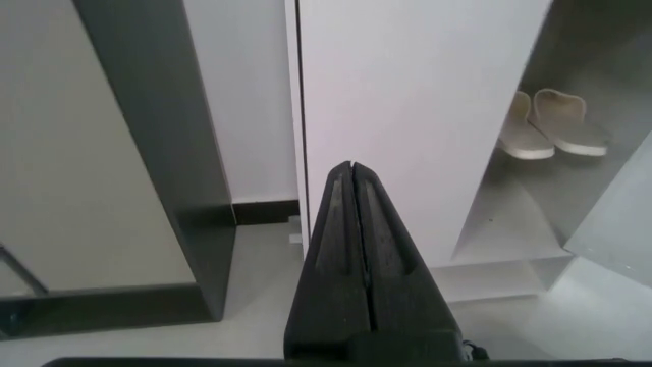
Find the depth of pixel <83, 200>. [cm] 42.1 centimetres
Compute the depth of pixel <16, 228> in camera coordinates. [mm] 450 millimetres
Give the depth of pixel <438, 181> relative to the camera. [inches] 17.8 inches
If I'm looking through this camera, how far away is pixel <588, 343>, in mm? 635 millimetres
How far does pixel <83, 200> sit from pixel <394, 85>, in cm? 40.3 centimetres
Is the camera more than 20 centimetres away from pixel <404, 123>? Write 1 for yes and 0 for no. 1
